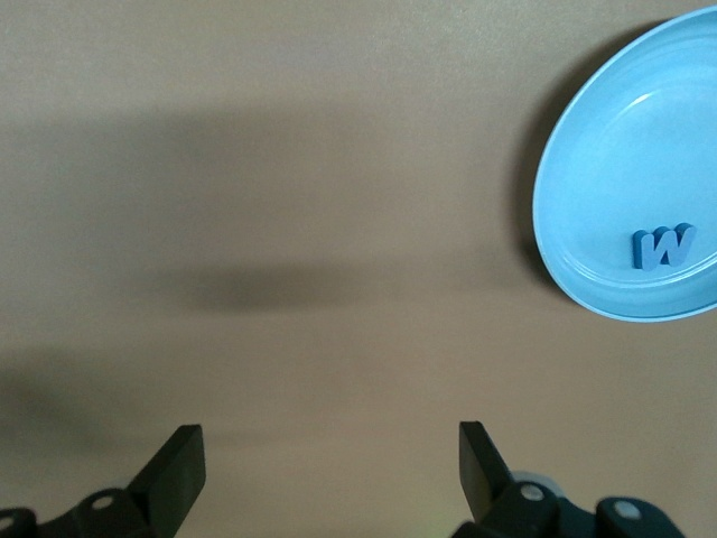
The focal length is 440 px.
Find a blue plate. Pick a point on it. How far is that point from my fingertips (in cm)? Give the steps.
Where the fingertips would meet: pixel (332, 428), depth ~ 16.4 cm
Blue plate: pixel (625, 195), depth ~ 29.0 cm
Forward = object depth - fingertip depth = 29.0 - 16.4 = 12.6 cm
Right of the fingertips ~ 19.0 cm
Down from the fingertips ~ -11.1 cm
Distance = sqrt(forward**2 + right**2 + down**2) = sqrt(12.6**2 + 19.0**2 + (-11.1)**2) = 25.4 cm
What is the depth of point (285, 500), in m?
0.405
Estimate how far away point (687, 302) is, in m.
0.309
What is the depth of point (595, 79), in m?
0.238
